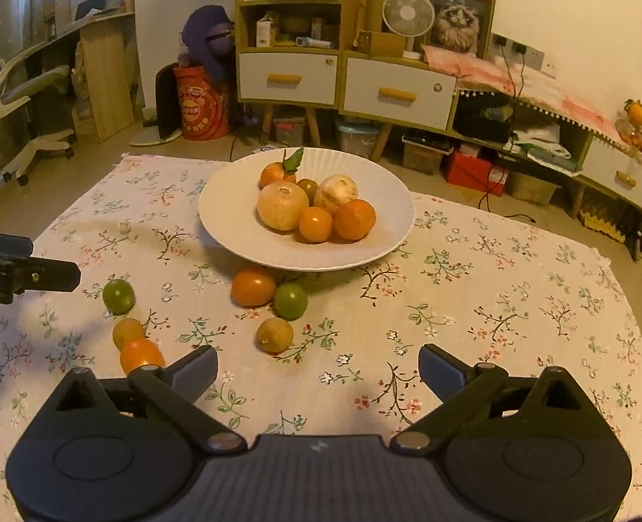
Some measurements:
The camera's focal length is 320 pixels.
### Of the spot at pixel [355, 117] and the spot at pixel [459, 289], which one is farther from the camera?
The spot at pixel [355, 117].

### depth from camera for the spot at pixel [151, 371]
Approximately 3.3 in.

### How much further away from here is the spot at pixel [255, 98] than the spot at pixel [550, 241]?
Approximately 28.2 in.

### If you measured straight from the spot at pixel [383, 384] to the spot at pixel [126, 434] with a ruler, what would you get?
Approximately 7.2 in.

